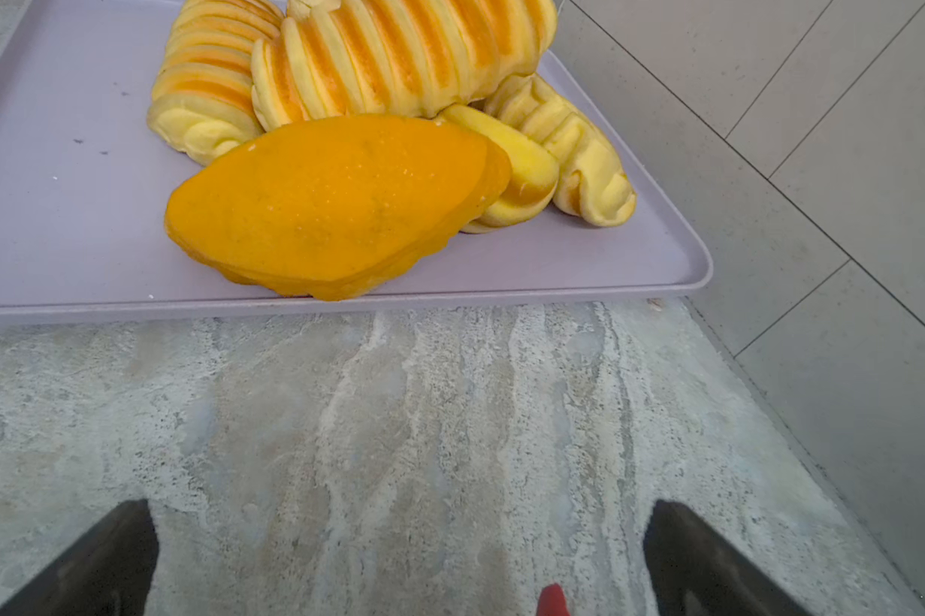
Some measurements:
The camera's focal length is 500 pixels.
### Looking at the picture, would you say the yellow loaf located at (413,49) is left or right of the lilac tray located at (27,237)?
right

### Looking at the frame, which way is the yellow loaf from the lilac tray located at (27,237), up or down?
up

